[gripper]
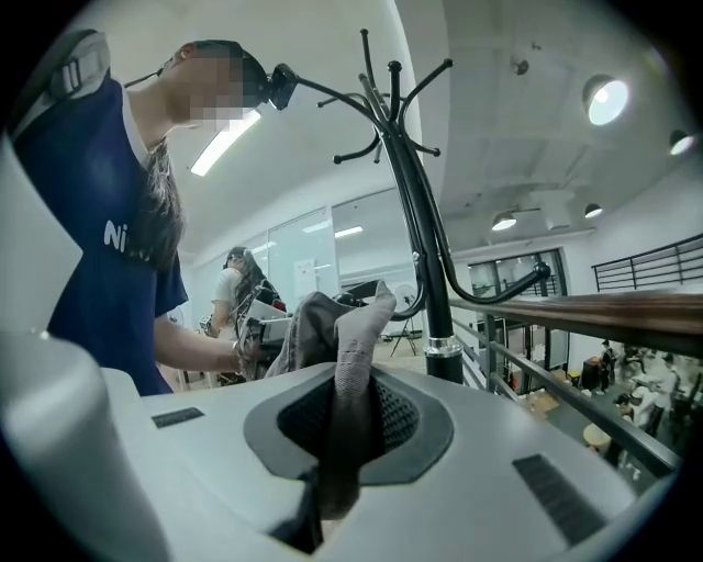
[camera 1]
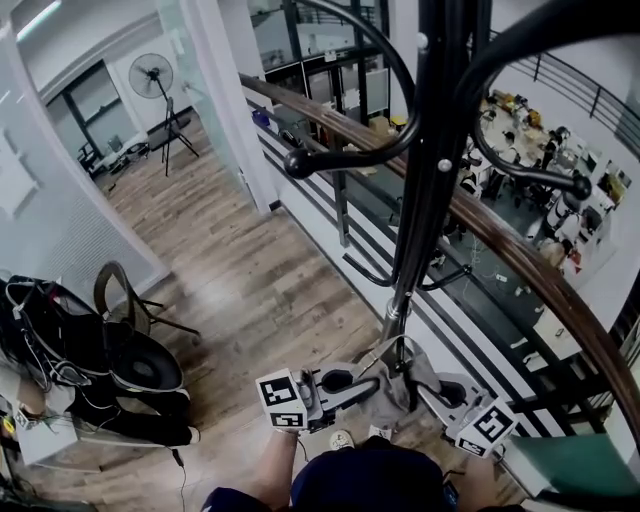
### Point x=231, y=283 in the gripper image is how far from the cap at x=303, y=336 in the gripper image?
It's about 3.9 ft.

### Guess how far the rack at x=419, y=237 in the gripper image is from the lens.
It's 0.7 ft away.

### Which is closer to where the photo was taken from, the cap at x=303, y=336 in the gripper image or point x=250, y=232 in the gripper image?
The cap at x=303, y=336 in the gripper image, I think.

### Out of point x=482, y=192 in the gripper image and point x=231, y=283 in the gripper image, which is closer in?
Point x=231, y=283 in the gripper image, I think.

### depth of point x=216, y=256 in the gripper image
Close to 9.6 ft.

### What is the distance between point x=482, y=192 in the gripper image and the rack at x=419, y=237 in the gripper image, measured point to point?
~14.6 ft

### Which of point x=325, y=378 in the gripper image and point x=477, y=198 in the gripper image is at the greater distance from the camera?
Point x=477, y=198 in the gripper image, by depth.

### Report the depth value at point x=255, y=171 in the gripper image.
Roughly 7.3 ft.

